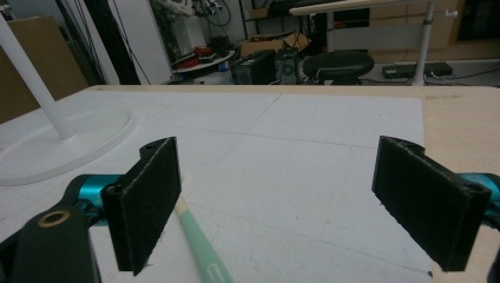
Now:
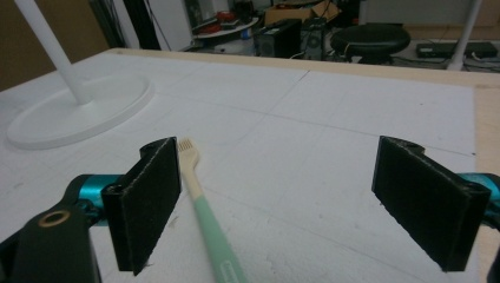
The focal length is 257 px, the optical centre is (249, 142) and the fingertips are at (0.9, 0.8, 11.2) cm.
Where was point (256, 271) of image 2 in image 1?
[240, 271]
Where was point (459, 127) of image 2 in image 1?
[412, 132]
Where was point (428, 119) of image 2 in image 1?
[386, 127]
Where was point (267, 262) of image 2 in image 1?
[250, 262]
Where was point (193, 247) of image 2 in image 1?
[181, 256]
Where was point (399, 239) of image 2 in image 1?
[365, 229]
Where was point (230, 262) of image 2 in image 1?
[216, 265]
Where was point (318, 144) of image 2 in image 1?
[292, 156]
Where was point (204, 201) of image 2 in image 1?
[190, 215]
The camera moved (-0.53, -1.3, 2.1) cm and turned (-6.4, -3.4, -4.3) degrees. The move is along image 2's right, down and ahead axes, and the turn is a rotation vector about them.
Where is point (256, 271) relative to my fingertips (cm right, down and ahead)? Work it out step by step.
Same point in image 1: (240, 271)
Lens distortion: small
Without the rotation = (240, 271) rotated by (6.4, 3.4, 4.3) degrees = (247, 236)
Disparity in y = 236 - 271 = -35 px
Pixels from centre = 236 - 142 = 94 px
Depth = (focal length * move down - pixels from centre * move ahead) / disparity = (257 * (-1.3) - 94 * 2.1) / (-35) = (-334.1 - 197.4) / (-35) = -531.5 / (-35) = 15.2 cm
Right of the camera = (x - centre x) * depth / focal length = (256 - 249) * 15.2 / 257 = 0.4 cm
Down from the camera = (y - centre y) * depth / focal length = (271 - 142) * 15.2 / 257 = 7.6 cm
From the fingertips = (right, down, depth) - fingertips = (0.4, 7.6, 15.2) - (0.9, 0.8, 11.2) = (-0.5, 6.8, 4.0) cm
Would the fingertips close on that exact spot? no
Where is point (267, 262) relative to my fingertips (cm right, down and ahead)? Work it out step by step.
Same point in image 1: (250, 262)
Lens distortion: small
Without the rotation = (250, 262) rotated by (6.4, 3.4, 4.3) degrees = (257, 229)
Disparity in y = 229 - 262 = -33 px
Pixels from centre = 229 - 142 = 87 px
Depth = (focal length * move down - pixels from centre * move ahead) / disparity = (257 * (-1.3) - 87 * 2.1) / (-33) = (-334.1 - 182.7) / (-33) = -516.8 / (-33) = 15.7 cm
Right of the camera = (x - centre x) * depth / focal length = (267 - 249) * 15.7 / 257 = 1.1 cm
Down from the camera = (y - centre y) * depth / focal length = (262 - 142) * 15.7 / 257 = 7.3 cm
From the fingertips = (right, down, depth) - fingertips = (1.1, 7.3, 15.7) - (0.9, 0.8, 11.2) = (0.2, 6.5, 4.5) cm
Would the fingertips close on that exact spot? no
